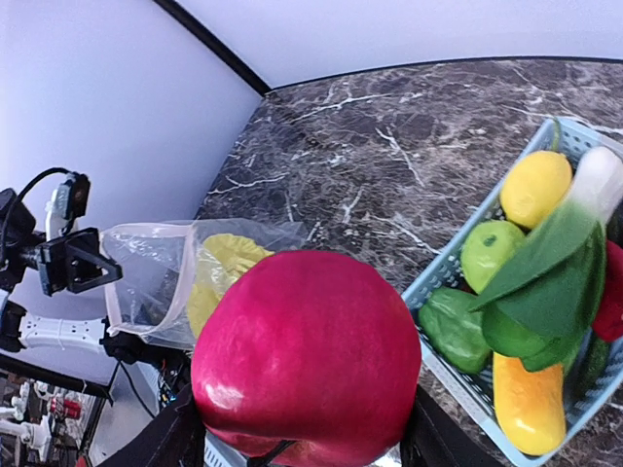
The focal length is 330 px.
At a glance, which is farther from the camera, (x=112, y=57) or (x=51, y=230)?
(x=112, y=57)

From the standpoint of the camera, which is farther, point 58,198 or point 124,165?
point 124,165

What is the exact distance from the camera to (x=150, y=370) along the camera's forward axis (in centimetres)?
67.4

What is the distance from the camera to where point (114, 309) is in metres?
0.356

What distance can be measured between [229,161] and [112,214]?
0.338 meters

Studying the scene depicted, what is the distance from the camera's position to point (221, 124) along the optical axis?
904 millimetres

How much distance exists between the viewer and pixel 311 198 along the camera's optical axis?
1.947 feet

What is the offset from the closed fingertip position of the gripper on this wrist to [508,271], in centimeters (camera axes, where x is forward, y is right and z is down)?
(11.5, 14.9, -2.5)

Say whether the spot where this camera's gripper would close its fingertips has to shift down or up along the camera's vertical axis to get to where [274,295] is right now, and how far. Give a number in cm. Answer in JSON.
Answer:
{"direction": "up", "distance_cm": 3.6}

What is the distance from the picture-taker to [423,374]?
344mm

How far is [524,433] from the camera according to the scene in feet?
0.573

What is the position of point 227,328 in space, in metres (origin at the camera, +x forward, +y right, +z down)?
(0.082, -0.019, 0.024)

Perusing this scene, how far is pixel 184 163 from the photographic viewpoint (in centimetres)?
84.9

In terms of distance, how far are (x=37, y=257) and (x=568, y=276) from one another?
50.7 centimetres

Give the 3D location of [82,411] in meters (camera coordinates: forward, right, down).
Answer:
(0.818, -0.719, 0.577)

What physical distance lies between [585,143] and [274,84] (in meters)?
0.850

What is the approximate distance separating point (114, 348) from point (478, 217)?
64.0cm

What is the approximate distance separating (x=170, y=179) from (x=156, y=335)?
1.945ft

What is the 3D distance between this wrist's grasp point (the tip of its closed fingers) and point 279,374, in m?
0.027

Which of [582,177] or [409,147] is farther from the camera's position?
[409,147]

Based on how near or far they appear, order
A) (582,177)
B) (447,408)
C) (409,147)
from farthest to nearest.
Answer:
1. (409,147)
2. (447,408)
3. (582,177)

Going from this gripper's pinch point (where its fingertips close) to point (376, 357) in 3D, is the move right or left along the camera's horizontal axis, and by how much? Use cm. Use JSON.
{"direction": "right", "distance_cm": 1.8}

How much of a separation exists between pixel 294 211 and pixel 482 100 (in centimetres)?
37.9

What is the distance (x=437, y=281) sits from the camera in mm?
318

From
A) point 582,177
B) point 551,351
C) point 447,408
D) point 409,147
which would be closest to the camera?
point 551,351

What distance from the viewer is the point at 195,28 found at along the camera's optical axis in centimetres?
76.4

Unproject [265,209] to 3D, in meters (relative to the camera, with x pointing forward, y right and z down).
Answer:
(0.664, -0.075, -0.049)
